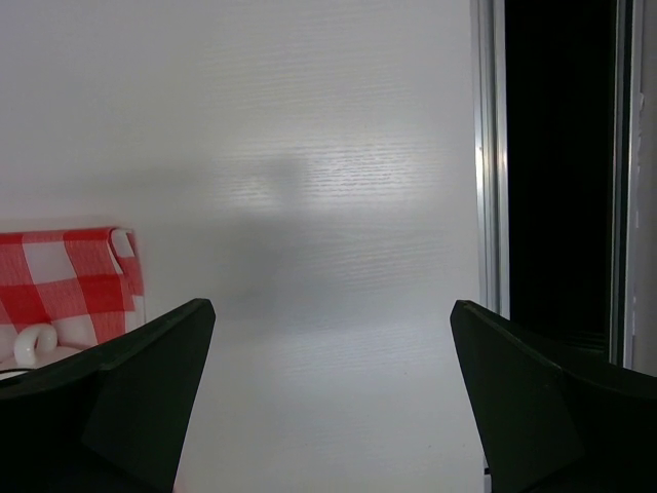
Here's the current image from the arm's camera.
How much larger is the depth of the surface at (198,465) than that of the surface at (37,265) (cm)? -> 6.4
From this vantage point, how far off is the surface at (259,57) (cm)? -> 29.7
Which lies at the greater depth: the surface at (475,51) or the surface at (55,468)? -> surface at (475,51)
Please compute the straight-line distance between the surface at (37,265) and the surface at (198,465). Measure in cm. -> 21.1
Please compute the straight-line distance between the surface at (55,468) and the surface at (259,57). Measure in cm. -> 29.1
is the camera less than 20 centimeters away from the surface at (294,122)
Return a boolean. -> False
